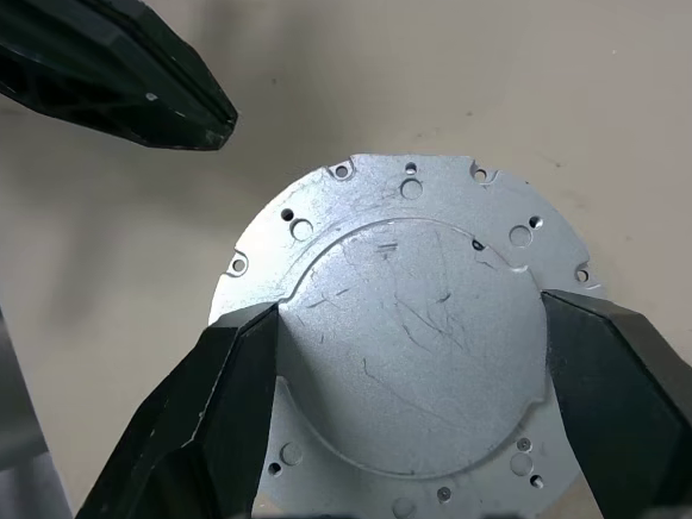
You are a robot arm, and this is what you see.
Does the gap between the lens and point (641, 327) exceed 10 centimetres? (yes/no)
no
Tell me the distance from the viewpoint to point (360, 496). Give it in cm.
9.4 centimetres
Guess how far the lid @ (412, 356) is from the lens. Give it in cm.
9.6 centimetres
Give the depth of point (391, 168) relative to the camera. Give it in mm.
101 millimetres
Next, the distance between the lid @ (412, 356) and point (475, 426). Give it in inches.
0.7 inches
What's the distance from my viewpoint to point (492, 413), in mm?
94 millimetres
